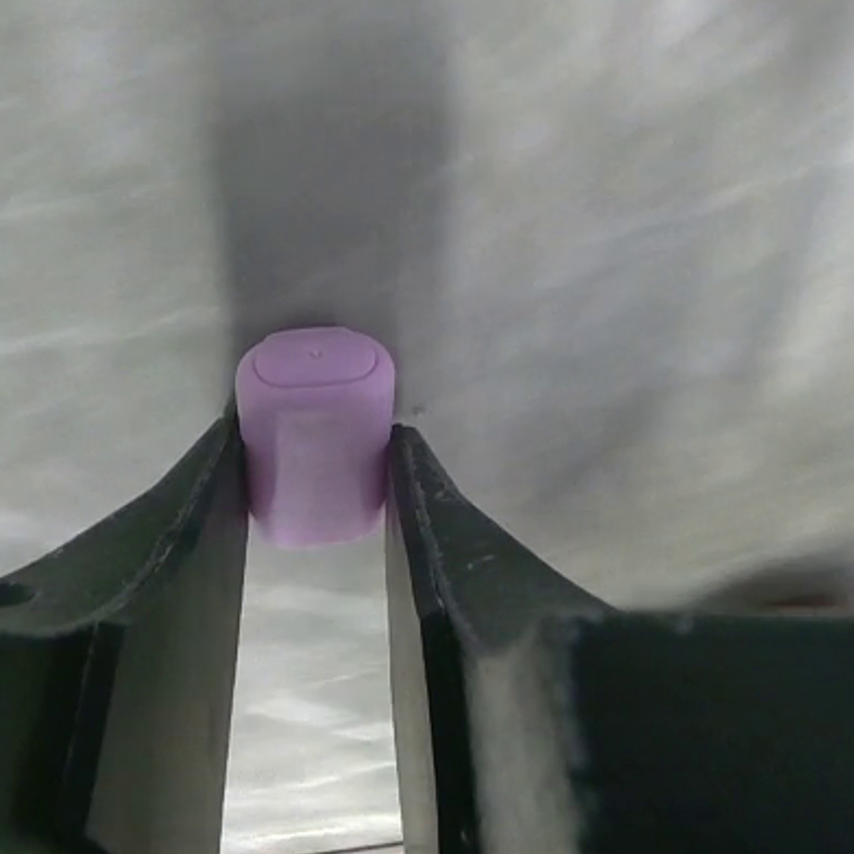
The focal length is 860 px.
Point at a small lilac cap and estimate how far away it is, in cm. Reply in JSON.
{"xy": [312, 388], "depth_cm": 13.0}
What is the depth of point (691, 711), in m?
0.031
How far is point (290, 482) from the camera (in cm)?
13.8
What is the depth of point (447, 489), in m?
0.110
